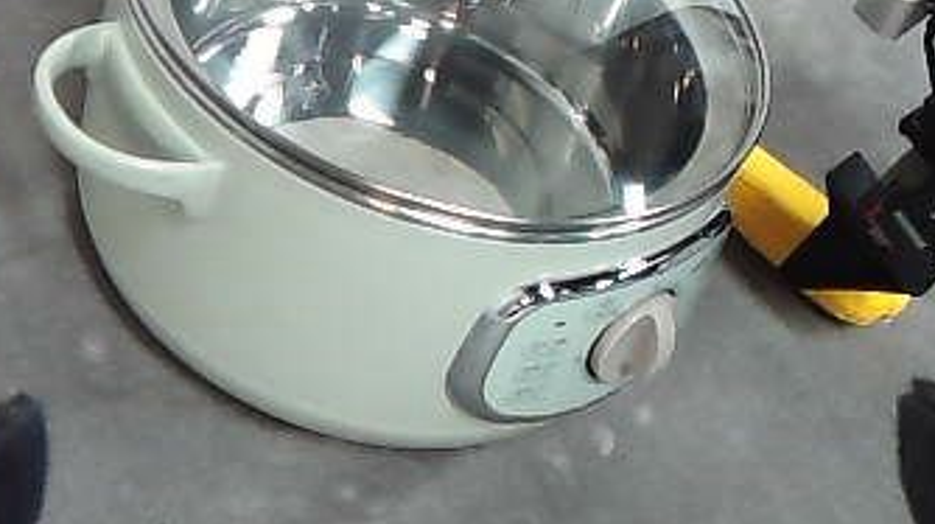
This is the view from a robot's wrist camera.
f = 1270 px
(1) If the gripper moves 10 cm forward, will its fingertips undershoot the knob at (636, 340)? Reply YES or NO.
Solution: YES
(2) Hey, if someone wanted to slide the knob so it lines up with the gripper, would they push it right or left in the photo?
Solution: left
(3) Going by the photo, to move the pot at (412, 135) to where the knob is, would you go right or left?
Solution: right
